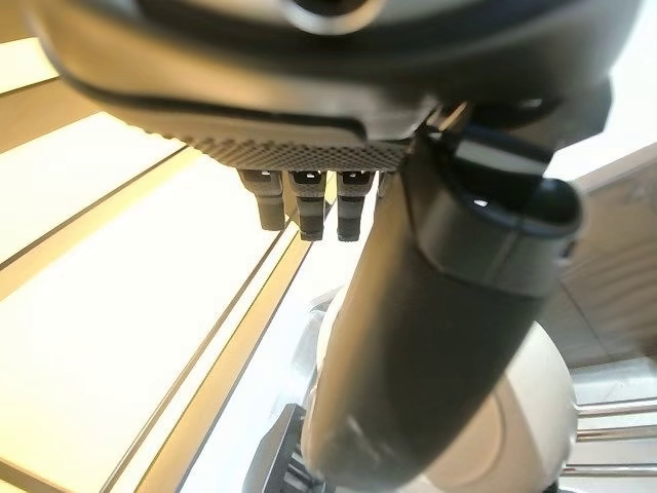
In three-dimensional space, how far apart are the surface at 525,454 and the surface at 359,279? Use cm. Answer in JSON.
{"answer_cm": 19.2}
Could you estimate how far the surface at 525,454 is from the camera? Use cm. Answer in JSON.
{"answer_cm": 18.8}
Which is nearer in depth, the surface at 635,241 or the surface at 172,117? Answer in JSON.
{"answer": "surface at 172,117"}
